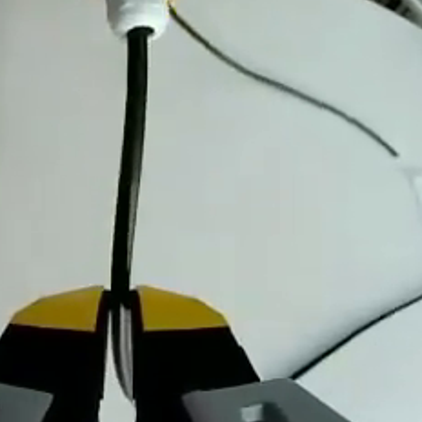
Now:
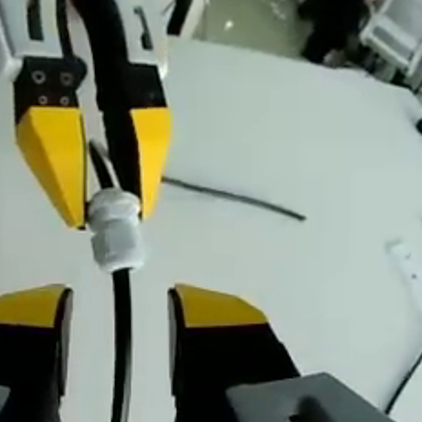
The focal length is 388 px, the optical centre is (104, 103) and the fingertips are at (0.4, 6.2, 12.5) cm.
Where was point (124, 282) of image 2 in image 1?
[141, 49]
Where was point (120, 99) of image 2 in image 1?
out of view
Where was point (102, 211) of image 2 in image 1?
out of view
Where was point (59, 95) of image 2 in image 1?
out of view
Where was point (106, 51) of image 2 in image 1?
out of view
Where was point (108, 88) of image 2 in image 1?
out of view
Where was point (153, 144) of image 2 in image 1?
out of view
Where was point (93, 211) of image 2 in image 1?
out of view
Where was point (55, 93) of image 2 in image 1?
out of view
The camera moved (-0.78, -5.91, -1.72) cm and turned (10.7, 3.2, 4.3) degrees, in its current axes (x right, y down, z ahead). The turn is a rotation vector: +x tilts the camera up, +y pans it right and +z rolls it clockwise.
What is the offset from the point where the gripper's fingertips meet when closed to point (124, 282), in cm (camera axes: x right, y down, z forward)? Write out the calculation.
Match in image 1: (141, 49)
Lens distortion: too large to triangulate
Estimated depth ≈ 13.8 cm
Right of the camera ≈ 0.8 cm
Down from the camera ≈ 6.9 cm
Offset = (right, down, depth) − fingertips = (0.8, 6.9, 13.8) − (0.4, 6.2, 12.5) = (0.4, 0.7, 1.3) cm
Between the fingers? maybe
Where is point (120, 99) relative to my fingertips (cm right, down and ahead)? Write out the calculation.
Match in image 1: out of view, so can't triangulate
Estimated depth ≈ 17.0 cm
Right of the camera = (x − centre x) × depth / focal length = (120 − 104) × 17.0 / 388 = 0.7 cm
Down from the camera = (y − centre y) × depth / focal length = (99 − 103) × 17.0 / 388 = -0.2 cm
Offset = (right, down, depth) − fingertips = (0.7, -0.2, 17.0) − (0.4, 6.2, 12.5) = (0.3, -6.4, 4.5) cm
Between the fingers? no
